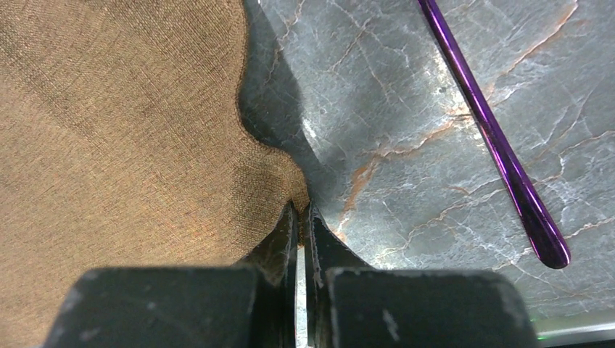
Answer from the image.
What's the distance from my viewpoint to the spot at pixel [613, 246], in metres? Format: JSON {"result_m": 0.127}
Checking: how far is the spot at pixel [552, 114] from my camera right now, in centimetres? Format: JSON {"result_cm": 11.0}
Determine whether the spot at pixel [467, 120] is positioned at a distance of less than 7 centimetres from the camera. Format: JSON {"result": false}
